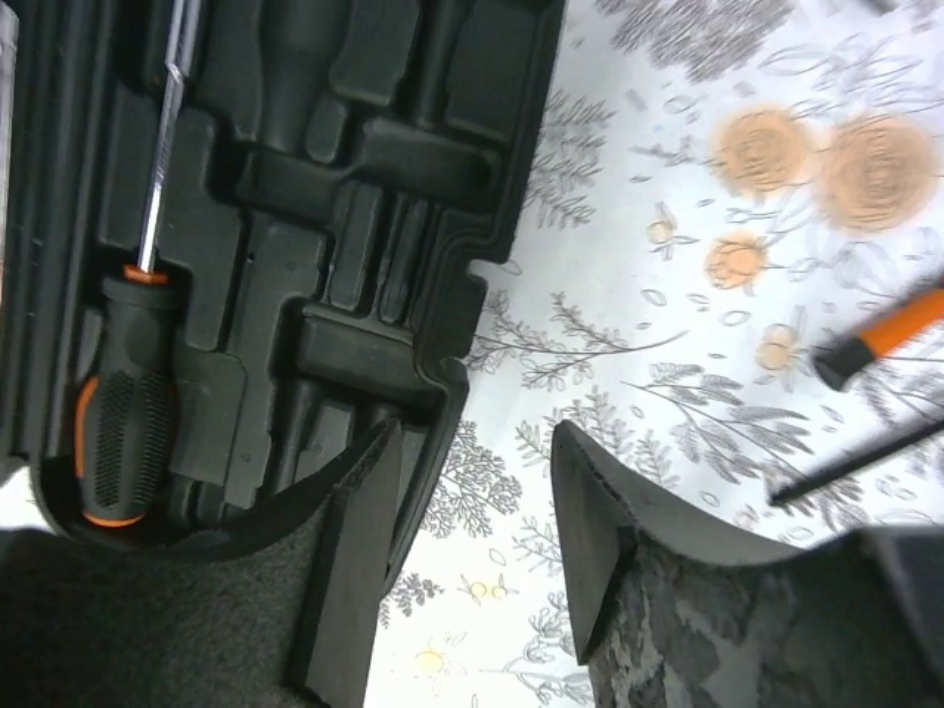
What forward distance along the gripper's axis separates the fingertips from the screwdriver at <126, 412>? 3 centimeters
The screwdriver at <126, 412>: left or right of the hand? left
